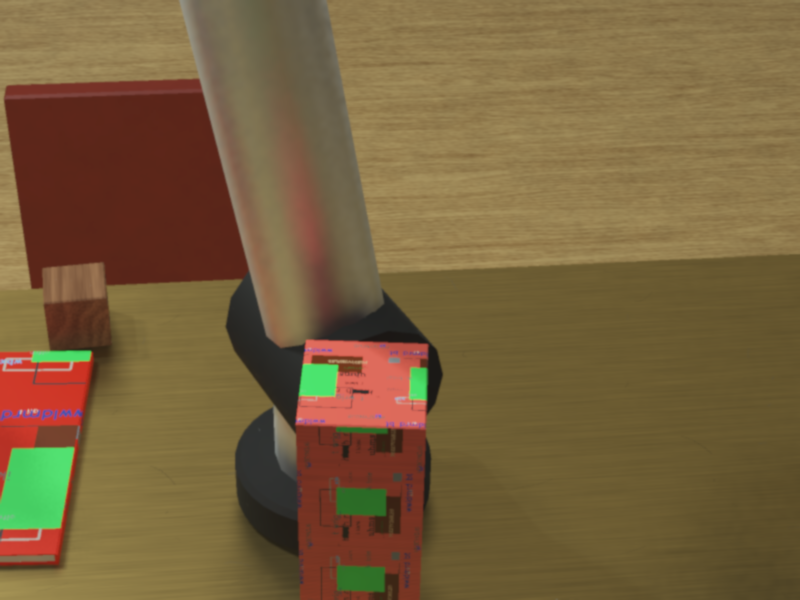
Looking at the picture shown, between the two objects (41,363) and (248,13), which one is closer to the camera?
(248,13)

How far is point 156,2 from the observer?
3.65 metres

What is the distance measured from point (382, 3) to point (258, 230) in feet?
9.22

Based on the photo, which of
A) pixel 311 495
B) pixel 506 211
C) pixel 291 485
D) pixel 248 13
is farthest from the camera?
pixel 506 211

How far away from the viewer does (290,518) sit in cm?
103.6

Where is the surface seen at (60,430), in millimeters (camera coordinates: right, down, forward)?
(-239, 92, 1132)

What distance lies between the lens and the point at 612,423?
3.818 feet

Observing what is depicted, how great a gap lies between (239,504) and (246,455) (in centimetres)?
3.4

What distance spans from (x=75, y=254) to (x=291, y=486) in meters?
1.56

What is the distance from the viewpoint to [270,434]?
3.591 feet

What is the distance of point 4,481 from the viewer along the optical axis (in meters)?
1.09

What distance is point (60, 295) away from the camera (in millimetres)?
1198

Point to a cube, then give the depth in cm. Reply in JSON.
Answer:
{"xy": [76, 306], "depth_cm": 119.7}

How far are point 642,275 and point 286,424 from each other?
399mm

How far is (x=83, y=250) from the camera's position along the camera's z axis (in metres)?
2.54

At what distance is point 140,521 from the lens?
42.31 inches

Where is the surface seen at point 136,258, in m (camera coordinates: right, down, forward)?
(-0.419, -0.066, 2.558)

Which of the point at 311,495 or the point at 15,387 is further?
the point at 15,387
